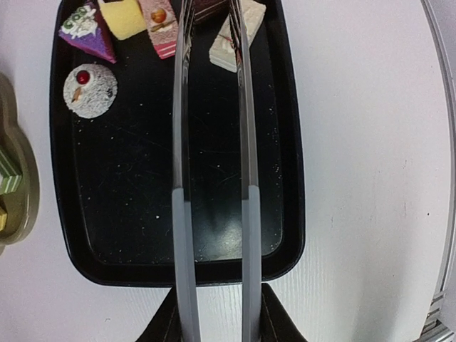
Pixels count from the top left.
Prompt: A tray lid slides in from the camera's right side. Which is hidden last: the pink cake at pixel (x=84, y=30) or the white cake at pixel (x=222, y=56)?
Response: the pink cake

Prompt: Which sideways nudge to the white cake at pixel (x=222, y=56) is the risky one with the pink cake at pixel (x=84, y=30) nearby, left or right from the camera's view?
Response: left

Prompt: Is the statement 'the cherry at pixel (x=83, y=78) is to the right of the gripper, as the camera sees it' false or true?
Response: false

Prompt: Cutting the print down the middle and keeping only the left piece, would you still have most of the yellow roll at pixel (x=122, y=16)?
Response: yes

